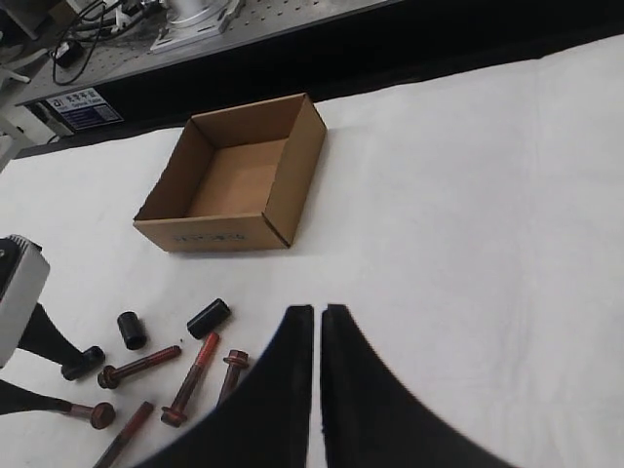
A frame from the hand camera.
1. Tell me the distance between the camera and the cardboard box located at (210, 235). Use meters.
0.435 meters
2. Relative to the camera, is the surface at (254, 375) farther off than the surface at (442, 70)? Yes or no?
no
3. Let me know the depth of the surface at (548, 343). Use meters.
0.282 meters
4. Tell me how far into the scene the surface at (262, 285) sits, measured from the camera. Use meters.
0.409 meters
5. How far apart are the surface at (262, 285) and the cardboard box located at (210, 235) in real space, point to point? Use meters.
0.071 meters
